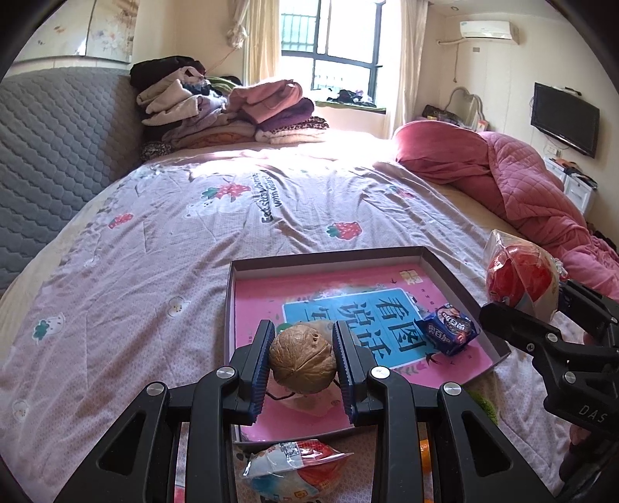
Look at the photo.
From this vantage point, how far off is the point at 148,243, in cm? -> Approximately 36.2 cm
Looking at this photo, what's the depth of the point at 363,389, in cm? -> Approximately 7.4 cm
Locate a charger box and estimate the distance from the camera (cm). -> Charger box not found
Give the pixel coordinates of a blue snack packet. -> 448,328
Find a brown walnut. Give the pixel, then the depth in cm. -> 302,359, 8.8 cm
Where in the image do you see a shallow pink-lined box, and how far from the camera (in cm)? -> 348,257, 34.2 cm
